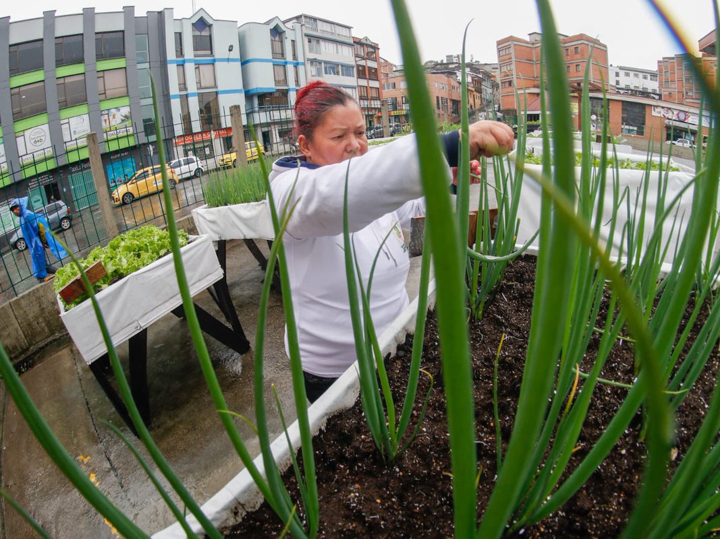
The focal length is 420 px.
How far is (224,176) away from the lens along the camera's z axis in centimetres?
299

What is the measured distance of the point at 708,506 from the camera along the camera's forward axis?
0.31 metres

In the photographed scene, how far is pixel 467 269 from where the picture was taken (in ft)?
3.08

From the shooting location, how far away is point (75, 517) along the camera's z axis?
1570 millimetres

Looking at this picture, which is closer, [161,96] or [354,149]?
[354,149]

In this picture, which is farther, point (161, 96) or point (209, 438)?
point (161, 96)

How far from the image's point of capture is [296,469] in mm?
409

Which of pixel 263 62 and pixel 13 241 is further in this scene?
pixel 263 62

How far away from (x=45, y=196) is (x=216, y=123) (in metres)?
7.48

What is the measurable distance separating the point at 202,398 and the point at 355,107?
1.68 metres

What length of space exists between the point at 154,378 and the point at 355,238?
1905mm

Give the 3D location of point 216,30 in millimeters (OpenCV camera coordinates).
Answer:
(-6251, -10446, 18287)

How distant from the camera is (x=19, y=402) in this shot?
0.76ft

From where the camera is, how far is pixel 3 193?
13.3 metres

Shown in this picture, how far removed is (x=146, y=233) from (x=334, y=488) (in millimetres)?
2099

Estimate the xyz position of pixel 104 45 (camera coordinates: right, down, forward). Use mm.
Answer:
(-9557, -8404, 15648)

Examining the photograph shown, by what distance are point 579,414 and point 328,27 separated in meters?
28.5

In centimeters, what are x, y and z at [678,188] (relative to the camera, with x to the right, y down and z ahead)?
(167, -42, 221)

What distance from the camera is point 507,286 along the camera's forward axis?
106 centimetres

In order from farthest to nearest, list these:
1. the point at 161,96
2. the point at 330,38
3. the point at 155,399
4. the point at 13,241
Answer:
the point at 330,38
the point at 161,96
the point at 13,241
the point at 155,399

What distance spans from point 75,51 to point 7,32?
1.92 meters

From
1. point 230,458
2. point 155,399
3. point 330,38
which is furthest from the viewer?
point 330,38

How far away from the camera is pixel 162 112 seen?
15745 mm
